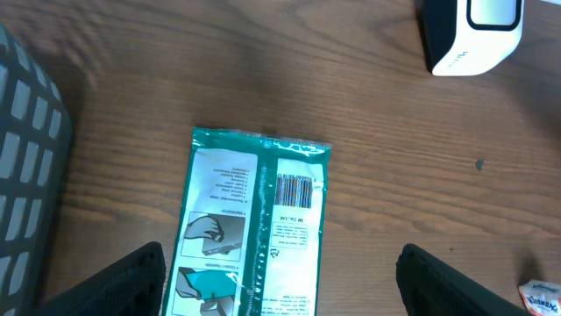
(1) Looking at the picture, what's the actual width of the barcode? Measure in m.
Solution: 0.034
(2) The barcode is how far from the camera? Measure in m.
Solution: 0.275
